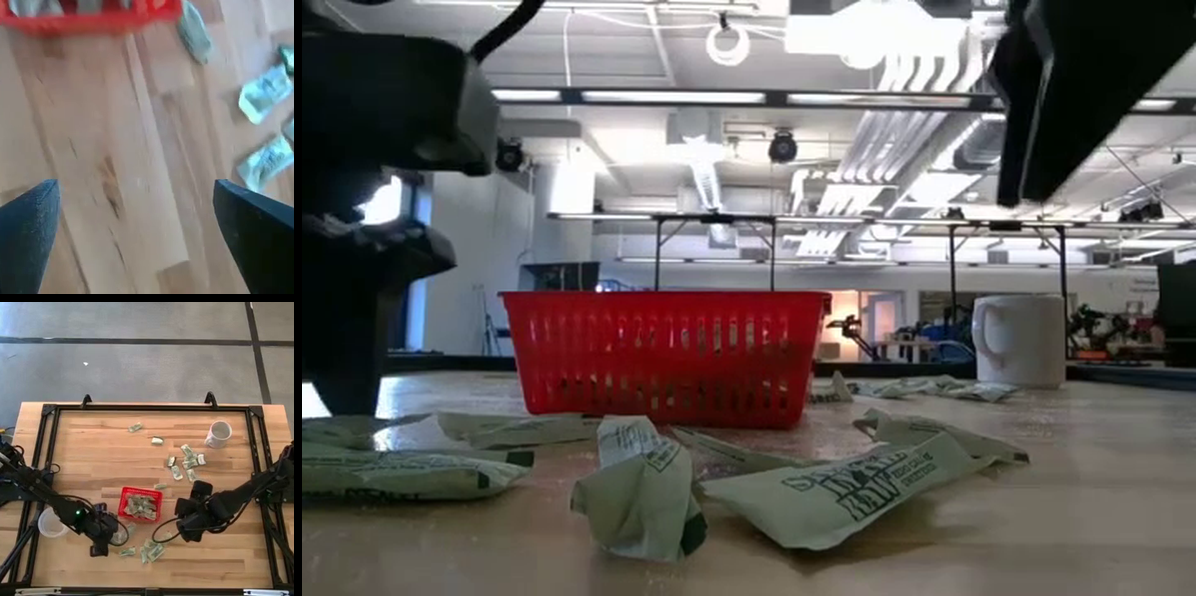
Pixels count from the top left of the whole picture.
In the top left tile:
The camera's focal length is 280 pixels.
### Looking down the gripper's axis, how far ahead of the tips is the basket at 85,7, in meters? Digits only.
0.130

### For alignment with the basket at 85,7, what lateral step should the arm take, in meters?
0.032 left

